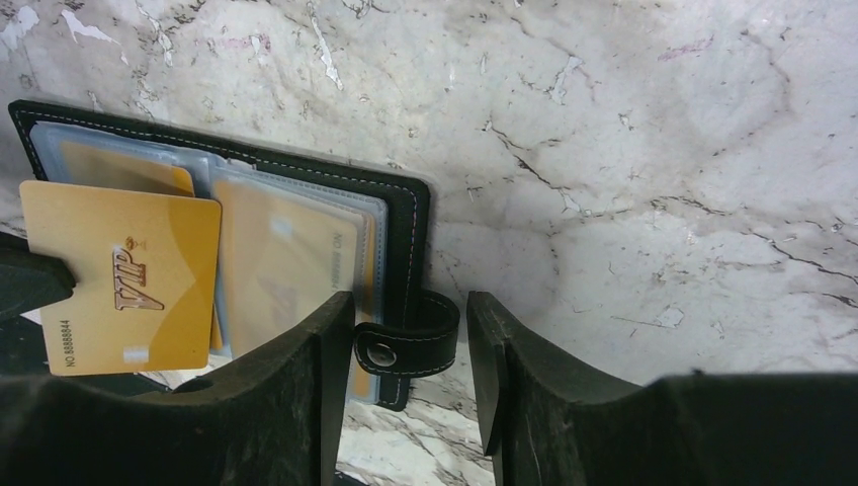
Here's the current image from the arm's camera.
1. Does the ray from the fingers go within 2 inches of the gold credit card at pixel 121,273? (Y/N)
N
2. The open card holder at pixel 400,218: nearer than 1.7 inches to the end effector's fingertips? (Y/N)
Y
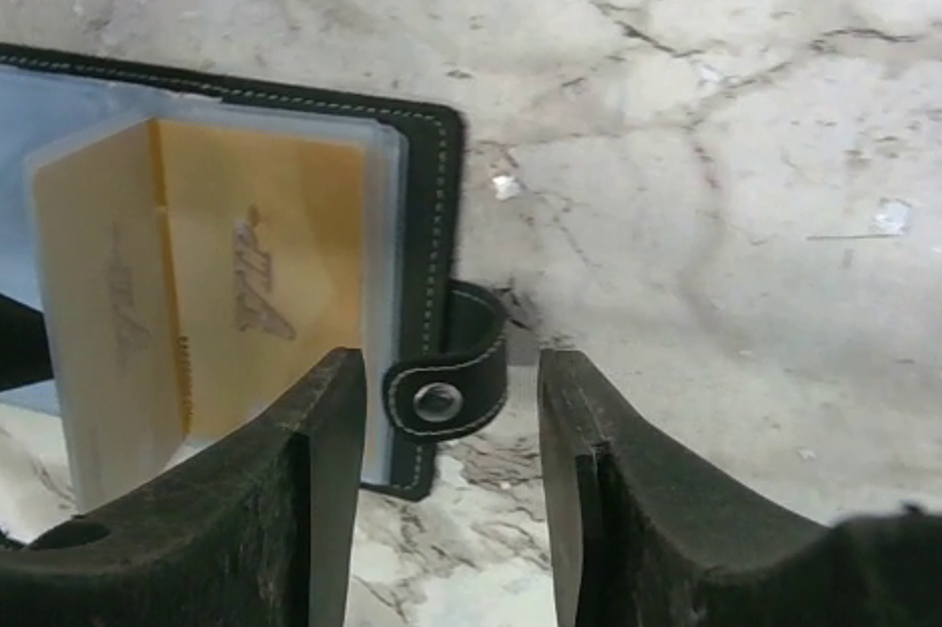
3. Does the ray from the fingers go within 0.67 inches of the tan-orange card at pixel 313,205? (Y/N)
N
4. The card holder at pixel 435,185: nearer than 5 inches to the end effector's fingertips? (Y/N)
Y
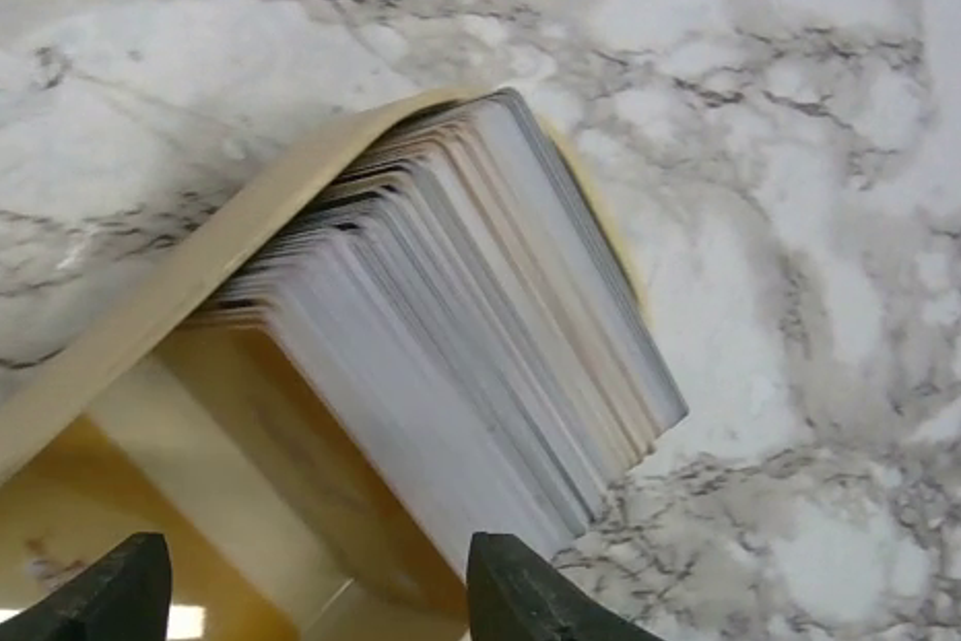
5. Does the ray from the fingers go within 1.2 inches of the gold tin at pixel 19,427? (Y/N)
N
